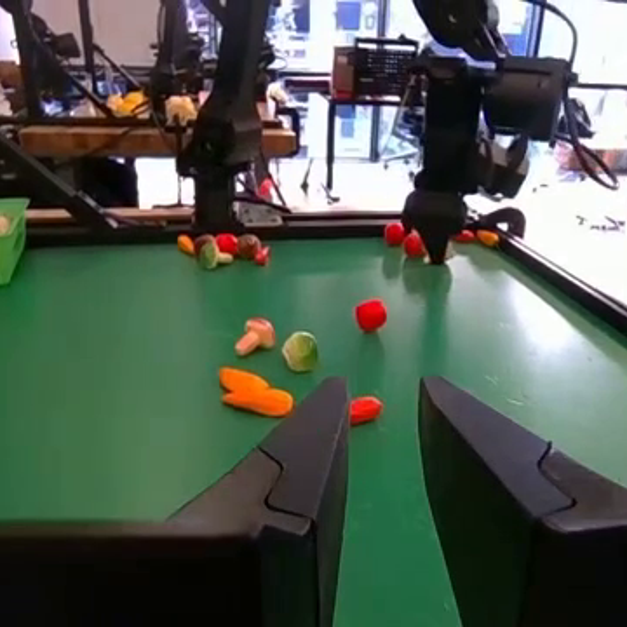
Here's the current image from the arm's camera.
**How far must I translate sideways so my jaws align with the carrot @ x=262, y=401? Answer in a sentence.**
Laterally, the carrot @ x=262, y=401 lies away from the gripper tips by 66 mm left.

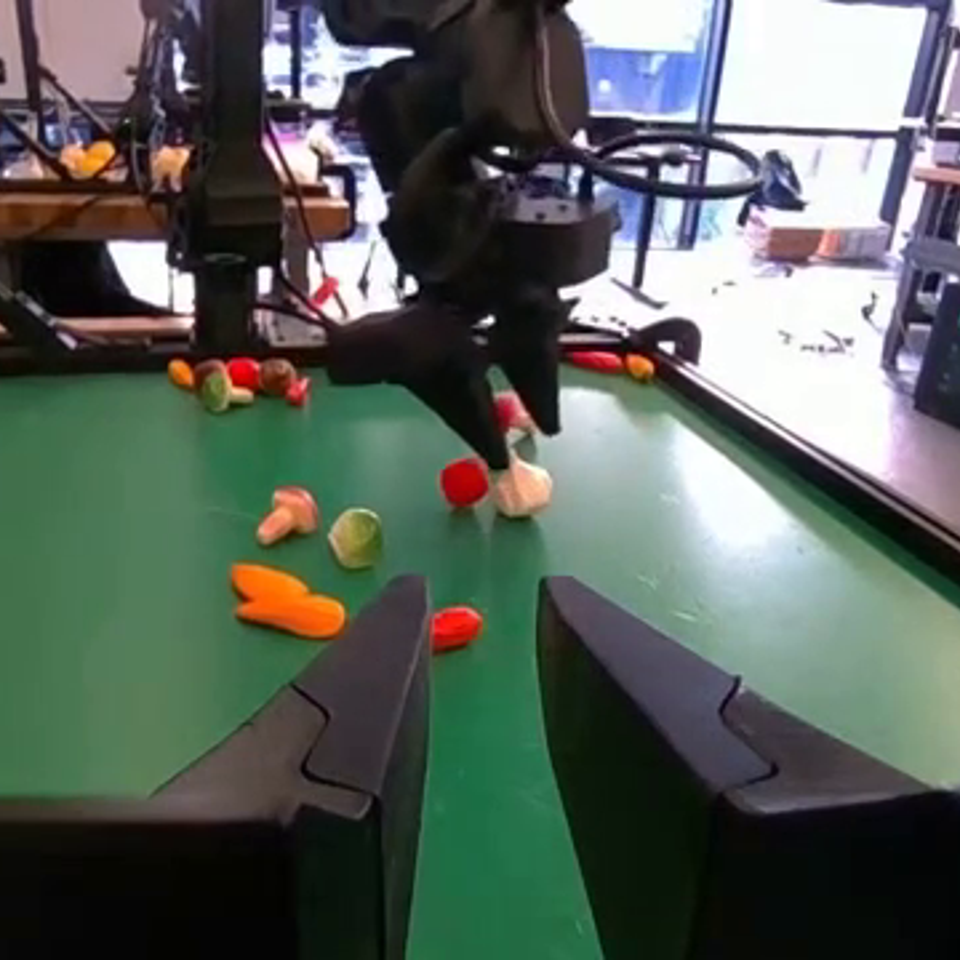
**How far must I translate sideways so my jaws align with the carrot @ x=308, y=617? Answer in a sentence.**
Laterally, the carrot @ x=308, y=617 lies away from the gripper tips by 61 mm left.

